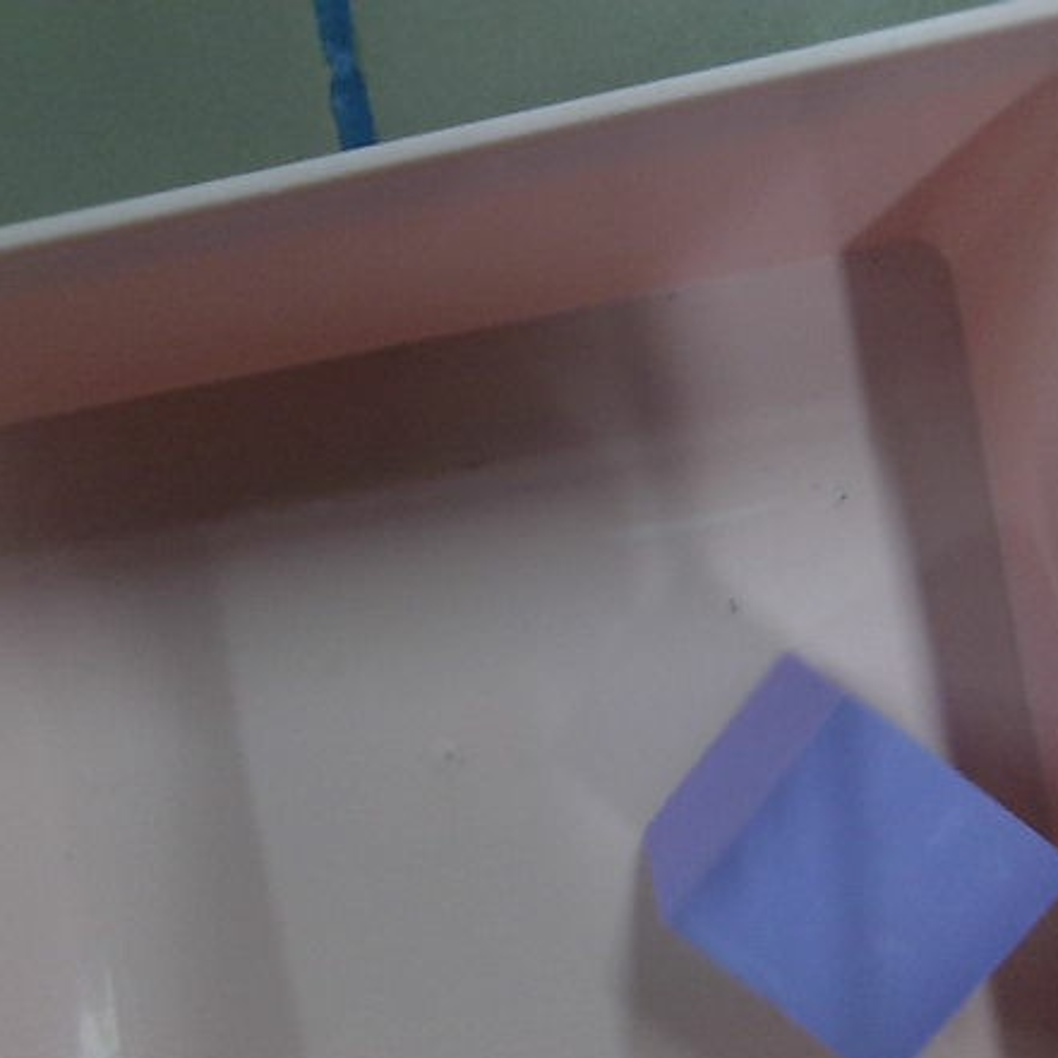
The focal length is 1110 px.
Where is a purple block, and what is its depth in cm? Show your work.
Position in the image: (828, 862)
Edge pixels: (754, 989), (935, 756)
Span in pixels = √((935 - 754)² + (989 - 756)²) = 295 px
Real span ≈ 6.1 cm
Distance from the camera = focal length × real span / span in pixels = 1110 × 6.1 / 295 = 23.0 cm
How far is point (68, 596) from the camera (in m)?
0.308
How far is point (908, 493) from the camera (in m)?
0.288
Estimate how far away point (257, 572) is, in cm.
30.3
